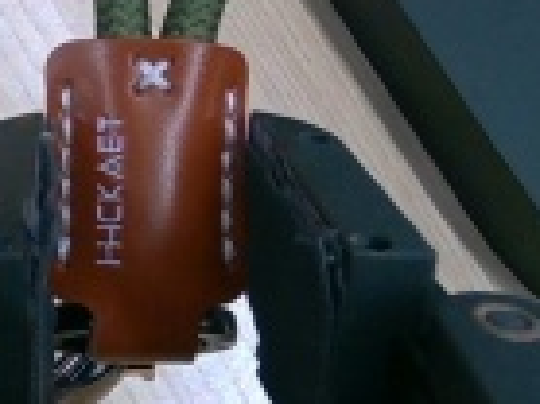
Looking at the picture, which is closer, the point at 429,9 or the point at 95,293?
the point at 95,293

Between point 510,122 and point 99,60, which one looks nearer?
point 99,60

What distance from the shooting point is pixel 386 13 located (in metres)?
0.245

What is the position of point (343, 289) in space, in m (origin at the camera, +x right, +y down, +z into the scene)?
(0.006, 0.007, 0.078)

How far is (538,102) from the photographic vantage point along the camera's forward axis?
277 mm

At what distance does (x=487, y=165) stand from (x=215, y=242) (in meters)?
0.162

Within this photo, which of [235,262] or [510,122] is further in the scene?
[510,122]

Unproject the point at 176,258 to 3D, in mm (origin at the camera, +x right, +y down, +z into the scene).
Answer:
(-10, 6, 93)

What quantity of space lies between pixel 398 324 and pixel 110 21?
4.5 centimetres

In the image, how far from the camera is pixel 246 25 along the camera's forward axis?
0.254 m

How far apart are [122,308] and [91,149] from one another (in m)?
0.018

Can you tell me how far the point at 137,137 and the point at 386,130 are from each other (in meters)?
0.177

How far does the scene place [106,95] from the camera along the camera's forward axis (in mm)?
91

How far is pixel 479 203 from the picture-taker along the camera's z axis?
0.843ft

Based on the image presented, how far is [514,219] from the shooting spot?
0.814 feet

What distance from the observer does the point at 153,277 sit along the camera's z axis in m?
0.093

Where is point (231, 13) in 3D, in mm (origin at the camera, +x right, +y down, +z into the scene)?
(-12, -56, 253)

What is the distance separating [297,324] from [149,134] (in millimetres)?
25

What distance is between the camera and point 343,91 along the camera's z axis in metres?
0.259

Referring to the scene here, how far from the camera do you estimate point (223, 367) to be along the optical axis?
234mm
